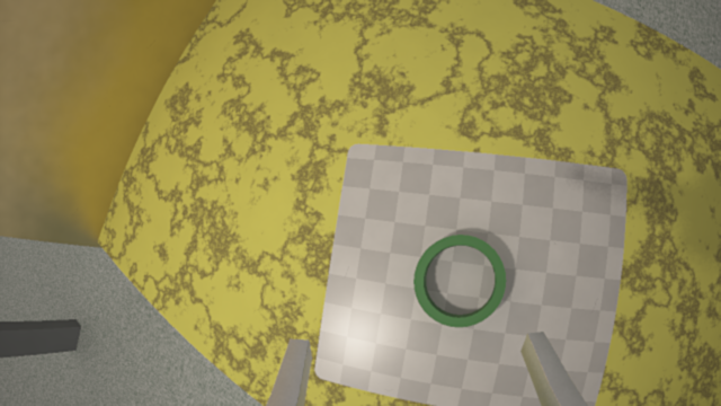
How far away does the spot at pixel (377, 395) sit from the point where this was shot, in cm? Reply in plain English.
Looking through the camera, the spot at pixel (377, 395) is about 38.7 centimeters away.

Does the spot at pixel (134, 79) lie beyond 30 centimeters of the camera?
yes

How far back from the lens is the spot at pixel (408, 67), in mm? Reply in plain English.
Measured from the camera, the spot at pixel (408, 67) is 442 millimeters away.

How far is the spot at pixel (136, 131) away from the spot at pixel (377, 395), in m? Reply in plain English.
A straight line from the spot at pixel (136, 131) to the spot at pixel (377, 395) would be 0.587 meters long.

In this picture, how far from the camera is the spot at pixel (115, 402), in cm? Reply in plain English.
Relative to the camera, the spot at pixel (115, 402) sits at a depth of 167.9 centimeters.

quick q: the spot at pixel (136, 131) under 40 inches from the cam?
yes

